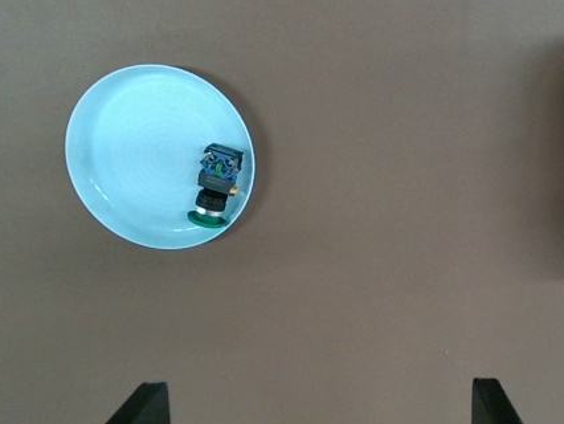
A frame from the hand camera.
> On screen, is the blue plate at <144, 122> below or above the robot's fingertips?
above
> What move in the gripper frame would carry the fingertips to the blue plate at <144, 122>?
200 mm to the left, 104 mm up, 352 mm forward
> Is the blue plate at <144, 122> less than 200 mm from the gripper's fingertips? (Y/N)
N
